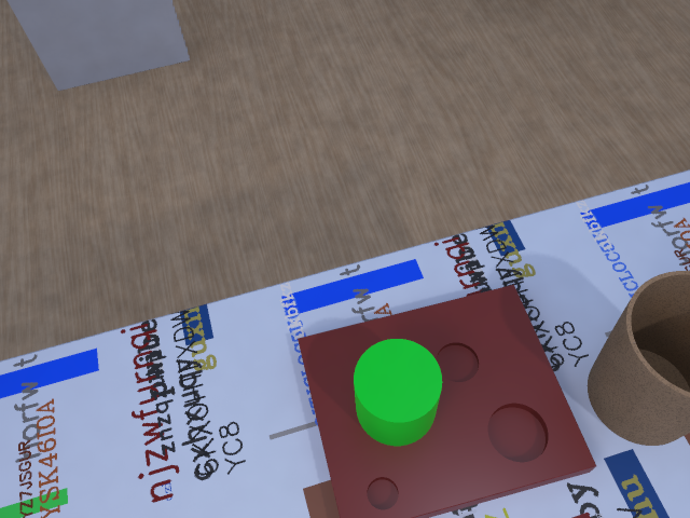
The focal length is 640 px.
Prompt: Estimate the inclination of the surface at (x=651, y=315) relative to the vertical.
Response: Approx. 3 degrees.

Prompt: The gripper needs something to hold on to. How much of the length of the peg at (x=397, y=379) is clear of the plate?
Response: Approx. 0.05 metres.

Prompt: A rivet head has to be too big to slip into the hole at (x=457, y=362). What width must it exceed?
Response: Approx. 0.03 metres.

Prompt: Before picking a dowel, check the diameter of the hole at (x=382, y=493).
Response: Approx. 0.02 metres.

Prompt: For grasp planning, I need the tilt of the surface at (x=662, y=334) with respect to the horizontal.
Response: Approx. 87 degrees.

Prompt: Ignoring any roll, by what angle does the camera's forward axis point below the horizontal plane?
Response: Approx. 58 degrees.

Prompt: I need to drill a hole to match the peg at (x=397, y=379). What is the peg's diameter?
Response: Approx. 0.05 metres.

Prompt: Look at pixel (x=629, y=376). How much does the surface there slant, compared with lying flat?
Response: Approx. 87 degrees.

